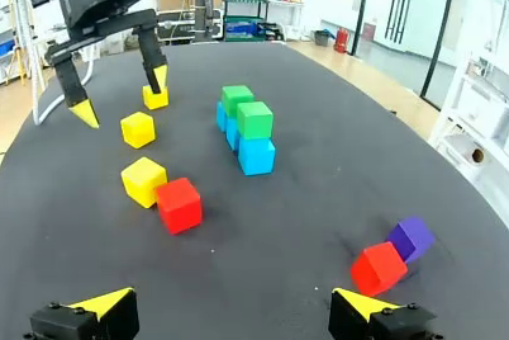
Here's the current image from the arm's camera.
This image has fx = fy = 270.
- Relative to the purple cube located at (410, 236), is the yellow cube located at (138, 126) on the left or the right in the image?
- left
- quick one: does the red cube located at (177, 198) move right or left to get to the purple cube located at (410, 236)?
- right
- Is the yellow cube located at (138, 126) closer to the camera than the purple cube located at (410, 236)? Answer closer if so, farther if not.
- farther
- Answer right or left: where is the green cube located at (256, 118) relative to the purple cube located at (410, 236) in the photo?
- left
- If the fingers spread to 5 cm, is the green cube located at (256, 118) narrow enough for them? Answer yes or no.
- yes
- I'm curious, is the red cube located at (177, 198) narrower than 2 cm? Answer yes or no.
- no
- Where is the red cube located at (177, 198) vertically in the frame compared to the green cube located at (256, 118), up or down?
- down
